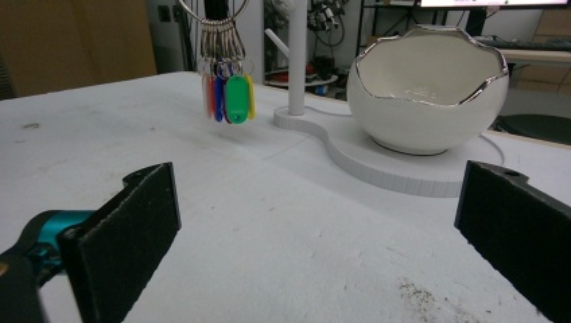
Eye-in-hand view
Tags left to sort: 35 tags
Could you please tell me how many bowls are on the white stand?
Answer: There is one bowl on the white stand.
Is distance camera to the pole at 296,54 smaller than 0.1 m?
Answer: no
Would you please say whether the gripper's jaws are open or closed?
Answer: The gripper's jaws are open.
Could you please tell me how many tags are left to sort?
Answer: 35 tags
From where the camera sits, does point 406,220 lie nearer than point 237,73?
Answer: yes
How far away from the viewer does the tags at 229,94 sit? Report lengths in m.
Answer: 0.294 m
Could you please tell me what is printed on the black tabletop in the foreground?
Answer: The tabletop is actually white.
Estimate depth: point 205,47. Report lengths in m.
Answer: 0.292 m
